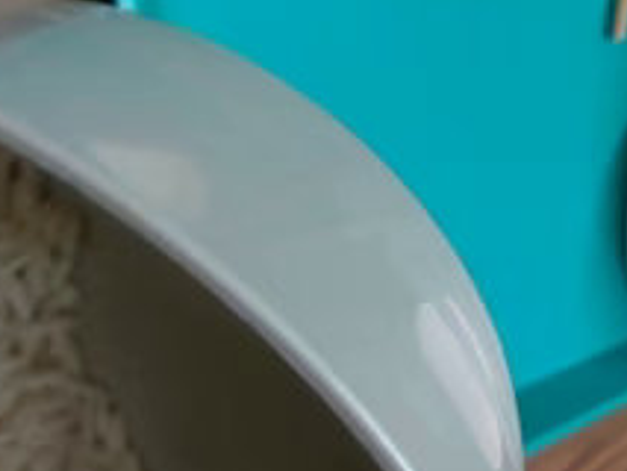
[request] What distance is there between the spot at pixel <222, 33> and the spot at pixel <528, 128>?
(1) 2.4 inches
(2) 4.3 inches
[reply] (2)
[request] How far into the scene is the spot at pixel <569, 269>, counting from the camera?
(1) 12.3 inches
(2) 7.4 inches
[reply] (1)
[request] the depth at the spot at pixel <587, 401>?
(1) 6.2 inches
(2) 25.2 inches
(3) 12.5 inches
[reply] (3)
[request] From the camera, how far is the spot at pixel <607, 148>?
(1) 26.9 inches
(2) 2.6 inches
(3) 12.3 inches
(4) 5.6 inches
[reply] (3)
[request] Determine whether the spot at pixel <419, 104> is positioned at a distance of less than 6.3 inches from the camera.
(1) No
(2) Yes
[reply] (1)
